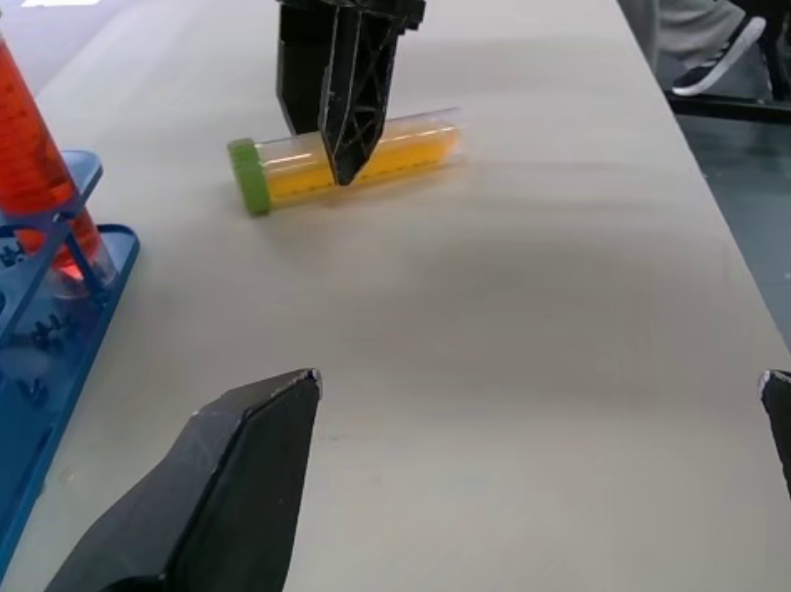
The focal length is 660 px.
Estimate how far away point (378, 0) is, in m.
0.26
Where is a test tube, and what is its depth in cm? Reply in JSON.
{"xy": [281, 173], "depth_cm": 31.2}
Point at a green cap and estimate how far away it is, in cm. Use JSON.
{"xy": [244, 158], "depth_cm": 30.4}
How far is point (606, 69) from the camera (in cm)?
44.3
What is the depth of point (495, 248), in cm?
30.2
